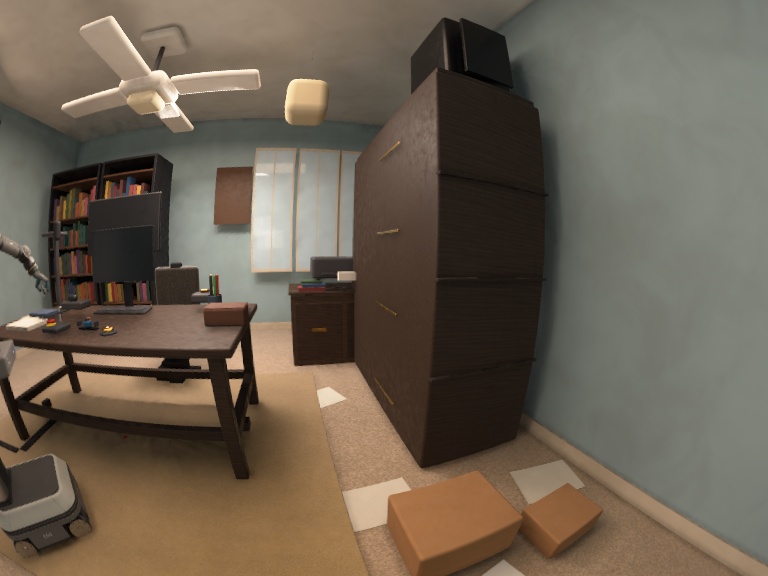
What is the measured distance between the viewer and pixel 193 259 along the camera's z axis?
11.171ft

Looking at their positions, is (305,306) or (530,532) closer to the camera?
(530,532)

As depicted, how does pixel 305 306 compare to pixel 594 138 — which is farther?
pixel 305 306

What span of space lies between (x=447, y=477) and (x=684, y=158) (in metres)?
1.86

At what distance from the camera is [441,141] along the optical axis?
1.12 metres

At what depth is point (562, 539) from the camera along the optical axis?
0.66 m

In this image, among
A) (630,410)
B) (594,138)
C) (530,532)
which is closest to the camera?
(530,532)

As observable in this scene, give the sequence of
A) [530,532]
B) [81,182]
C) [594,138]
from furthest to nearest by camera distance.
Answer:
[81,182] → [594,138] → [530,532]

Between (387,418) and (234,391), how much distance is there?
1.22 metres

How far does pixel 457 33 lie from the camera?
124.9 centimetres

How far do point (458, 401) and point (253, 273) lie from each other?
3.27 m

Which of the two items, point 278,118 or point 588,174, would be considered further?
point 278,118

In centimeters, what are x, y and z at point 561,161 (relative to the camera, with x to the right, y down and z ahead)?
(101.2, -72.1, 135.2)

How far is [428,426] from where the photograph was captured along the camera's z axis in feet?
4.28

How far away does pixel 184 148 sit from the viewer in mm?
3116

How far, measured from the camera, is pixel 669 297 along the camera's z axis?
81.5 cm

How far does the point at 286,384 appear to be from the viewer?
2248mm

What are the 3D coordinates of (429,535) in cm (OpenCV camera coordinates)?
(15.2, 82.5, 72.5)

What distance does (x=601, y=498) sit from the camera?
89.7 cm

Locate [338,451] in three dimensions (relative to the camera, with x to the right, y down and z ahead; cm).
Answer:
(-26.0, 93.4, 148.4)

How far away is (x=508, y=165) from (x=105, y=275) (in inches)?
98.37

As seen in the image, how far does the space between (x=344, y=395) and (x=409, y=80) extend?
10.371 ft

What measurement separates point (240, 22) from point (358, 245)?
2.25 m
